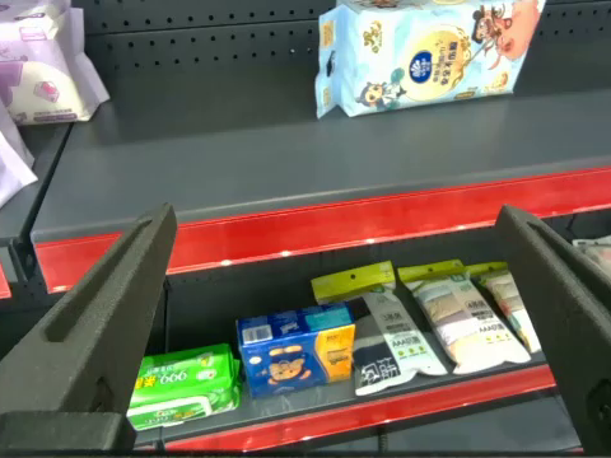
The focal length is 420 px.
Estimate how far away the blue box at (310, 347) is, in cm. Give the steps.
Physical span ≈ 15.7 cm
Opposite edges: (242, 360), (353, 340)
Span in the image = sqrt((353 - 242)^2 + (360 - 340)^2) = 113 px
Depth = focal length * physical span / span in the image = 420 * 15.7 / 113 = 58.4 cm
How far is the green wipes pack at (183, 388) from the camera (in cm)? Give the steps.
Physical span ≈ 9.6 cm
Opposite edges: (177, 352), (188, 419)
Span in the image = sqrt((188 - 177)^2 + (419 - 352)^2) = 68 px
Depth = focal length * physical span / span in the image = 420 * 9.6 / 68 = 59.3 cm
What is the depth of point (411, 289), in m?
0.791
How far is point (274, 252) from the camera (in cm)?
35.0
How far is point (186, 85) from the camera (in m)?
0.515
